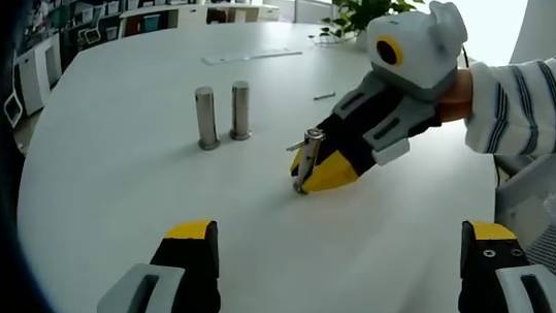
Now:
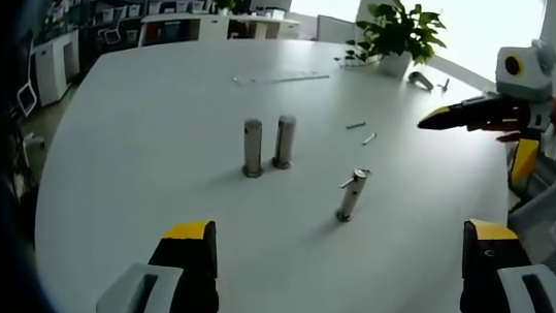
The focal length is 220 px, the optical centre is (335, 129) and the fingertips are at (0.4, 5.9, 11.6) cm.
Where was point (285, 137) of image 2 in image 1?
[240, 105]
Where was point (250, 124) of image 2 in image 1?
[200, 91]
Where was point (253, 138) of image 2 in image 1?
[205, 107]
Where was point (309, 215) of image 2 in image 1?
[264, 185]
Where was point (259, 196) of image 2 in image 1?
[215, 168]
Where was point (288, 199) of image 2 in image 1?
[243, 170]
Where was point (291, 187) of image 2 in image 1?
[248, 157]
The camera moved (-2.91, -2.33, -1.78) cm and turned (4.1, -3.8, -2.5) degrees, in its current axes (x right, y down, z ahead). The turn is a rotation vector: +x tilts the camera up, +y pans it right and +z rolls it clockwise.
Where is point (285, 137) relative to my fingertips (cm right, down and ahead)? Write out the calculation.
Same point in image 1: (240, 105)
Lens distortion: too large to triangulate
Depth by eye ≈ 24.4 cm
Right of the camera ≈ -5.7 cm
Down from the camera ≈ 1.0 cm
From the fingertips = (right, down, depth) - fingertips = (-5.7, 1.0, 24.4) - (0.4, 5.9, 11.6) = (-6.1, -4.9, 12.8) cm
If I closed now, would that point be between the fingertips? no
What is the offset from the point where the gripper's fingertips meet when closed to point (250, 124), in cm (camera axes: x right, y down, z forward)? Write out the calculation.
Same point in image 1: (200, 91)
Lens distortion: too large to triangulate
Depth by eye ≈ 21.2 cm
Right of the camera ≈ -8.7 cm
Down from the camera ≈ -0.5 cm
From the fingertips = (right, down, depth) - fingertips = (-8.7, -0.5, 21.2) - (0.4, 5.9, 11.6) = (-9.1, -6.4, 9.6) cm
If I closed now, would that point be between the fingertips? no
